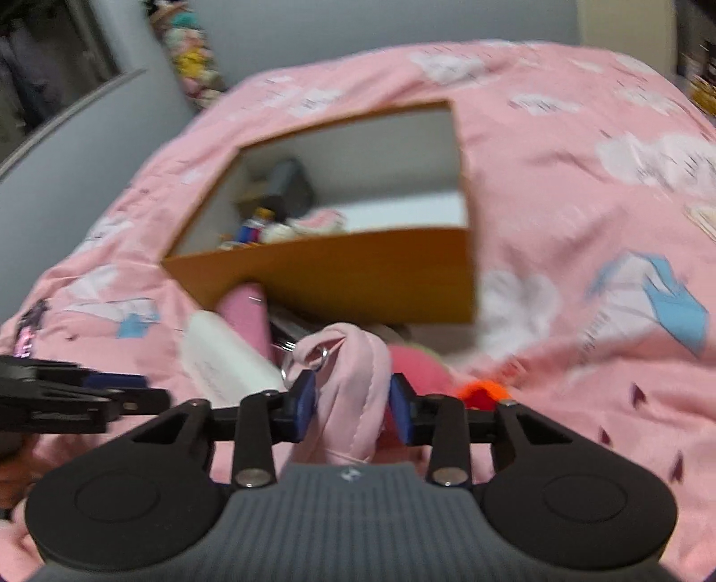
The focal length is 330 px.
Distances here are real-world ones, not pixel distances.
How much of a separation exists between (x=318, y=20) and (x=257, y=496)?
7.436 feet

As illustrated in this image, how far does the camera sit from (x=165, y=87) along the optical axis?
159.8 cm

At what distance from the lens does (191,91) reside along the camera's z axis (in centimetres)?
175.6

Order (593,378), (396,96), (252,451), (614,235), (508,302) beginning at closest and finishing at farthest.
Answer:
(252,451)
(593,378)
(614,235)
(508,302)
(396,96)

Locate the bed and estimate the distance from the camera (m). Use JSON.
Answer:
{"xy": [581, 178], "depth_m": 0.281}

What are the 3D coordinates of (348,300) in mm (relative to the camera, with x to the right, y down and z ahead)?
(-4, -1, 294)

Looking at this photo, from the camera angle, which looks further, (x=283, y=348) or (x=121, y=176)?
(x=121, y=176)

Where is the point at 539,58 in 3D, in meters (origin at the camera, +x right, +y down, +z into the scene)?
(0.609, -0.791, 0.744)

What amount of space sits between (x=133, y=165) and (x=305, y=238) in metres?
1.875

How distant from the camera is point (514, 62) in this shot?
717 mm

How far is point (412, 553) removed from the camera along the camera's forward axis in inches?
1.46

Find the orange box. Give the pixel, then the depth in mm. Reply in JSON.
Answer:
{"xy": [358, 278], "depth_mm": 266}

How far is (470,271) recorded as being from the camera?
0.233 m

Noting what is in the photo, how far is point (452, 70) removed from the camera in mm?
649

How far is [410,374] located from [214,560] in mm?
184

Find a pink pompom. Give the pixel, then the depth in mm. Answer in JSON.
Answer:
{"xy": [415, 365], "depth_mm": 215}

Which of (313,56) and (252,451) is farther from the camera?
(313,56)

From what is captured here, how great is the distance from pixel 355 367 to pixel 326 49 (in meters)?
2.207

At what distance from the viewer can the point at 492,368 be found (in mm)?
230

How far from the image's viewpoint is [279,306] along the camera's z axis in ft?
1.031
